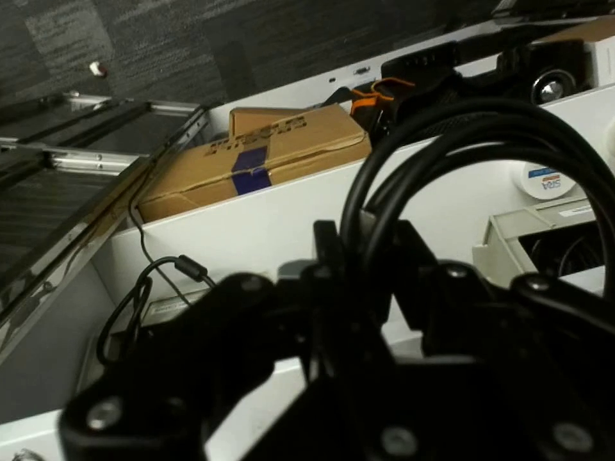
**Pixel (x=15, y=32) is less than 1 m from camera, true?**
No

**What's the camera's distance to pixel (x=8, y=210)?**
0.50 m

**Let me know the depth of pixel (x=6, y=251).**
0.40 m

